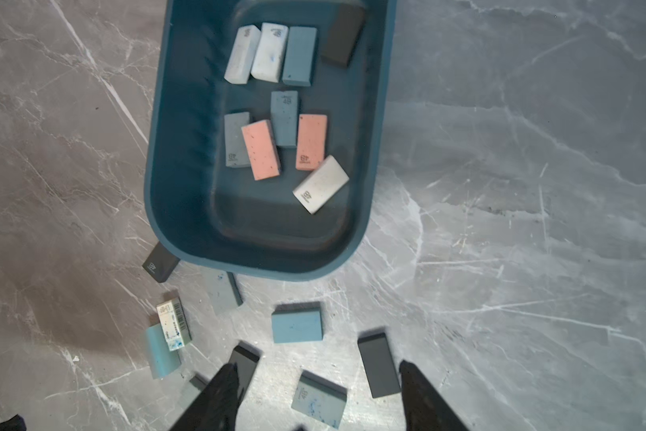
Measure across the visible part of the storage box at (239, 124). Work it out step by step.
Physical size ≈ 16.4 cm
Endpoints: (152, 115), (380, 141)
Size in the image = √((380 − 152)² + (141 − 115)²) = 229 px
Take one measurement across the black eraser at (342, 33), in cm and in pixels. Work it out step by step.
Physical size ≈ 2.6 cm
Endpoints: (329, 28), (357, 39)
Size in the image = √((357 − 329)² + (39 − 28)²) = 30 px
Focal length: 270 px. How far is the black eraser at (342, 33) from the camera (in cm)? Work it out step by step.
Distance from the camera = focal length × physical size / size in the image = 270 × 2.6 / 30 = 23.4 cm
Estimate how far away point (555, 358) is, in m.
0.21
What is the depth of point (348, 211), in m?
0.23
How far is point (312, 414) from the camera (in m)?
0.23
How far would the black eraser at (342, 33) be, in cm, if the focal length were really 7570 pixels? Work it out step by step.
Distance from the camera = focal length × physical size / size in the image = 7570 × 2.6 / 30 = 656.1 cm
